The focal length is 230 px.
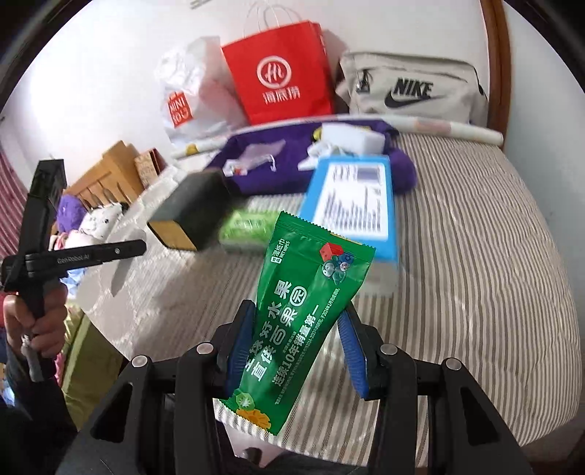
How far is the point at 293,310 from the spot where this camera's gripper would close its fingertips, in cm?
2.1

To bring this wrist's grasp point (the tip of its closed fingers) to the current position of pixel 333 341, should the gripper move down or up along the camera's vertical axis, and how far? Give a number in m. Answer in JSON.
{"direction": "down", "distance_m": 0.045}

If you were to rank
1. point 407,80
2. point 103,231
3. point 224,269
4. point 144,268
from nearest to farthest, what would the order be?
point 224,269, point 144,268, point 407,80, point 103,231

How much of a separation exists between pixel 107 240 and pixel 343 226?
56.4 cm

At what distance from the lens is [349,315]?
0.100 meters

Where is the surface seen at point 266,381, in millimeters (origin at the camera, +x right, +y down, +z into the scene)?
(-16, 71, 104)

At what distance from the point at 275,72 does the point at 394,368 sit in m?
0.584

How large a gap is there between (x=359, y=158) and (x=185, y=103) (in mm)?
507

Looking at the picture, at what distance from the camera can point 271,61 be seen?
390 mm

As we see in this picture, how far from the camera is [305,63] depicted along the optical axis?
1.260 feet

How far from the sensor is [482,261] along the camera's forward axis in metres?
0.188

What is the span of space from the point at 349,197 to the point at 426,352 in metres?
0.157

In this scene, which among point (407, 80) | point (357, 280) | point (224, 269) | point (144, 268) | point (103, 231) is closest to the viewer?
point (357, 280)

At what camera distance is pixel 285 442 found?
133 mm

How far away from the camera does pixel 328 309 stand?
0.106 m

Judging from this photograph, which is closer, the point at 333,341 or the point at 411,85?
the point at 333,341

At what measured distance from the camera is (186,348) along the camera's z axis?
205 mm

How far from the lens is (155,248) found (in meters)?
0.331

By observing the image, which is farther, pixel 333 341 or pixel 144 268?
pixel 144 268

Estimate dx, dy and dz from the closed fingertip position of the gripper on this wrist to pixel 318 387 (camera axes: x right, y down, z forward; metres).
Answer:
(0.017, 0.078, 0.032)

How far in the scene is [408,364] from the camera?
0.213 feet

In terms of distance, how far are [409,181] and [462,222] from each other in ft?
0.294

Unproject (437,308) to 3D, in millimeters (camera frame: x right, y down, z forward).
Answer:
(130, 55, 176)

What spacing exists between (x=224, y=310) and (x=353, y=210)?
6.54 inches

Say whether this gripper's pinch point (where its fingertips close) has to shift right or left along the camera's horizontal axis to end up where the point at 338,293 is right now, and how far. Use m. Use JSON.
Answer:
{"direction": "right", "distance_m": 0.019}

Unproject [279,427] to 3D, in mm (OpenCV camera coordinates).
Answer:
(-10, 103, 100)

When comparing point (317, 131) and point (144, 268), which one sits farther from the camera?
point (317, 131)
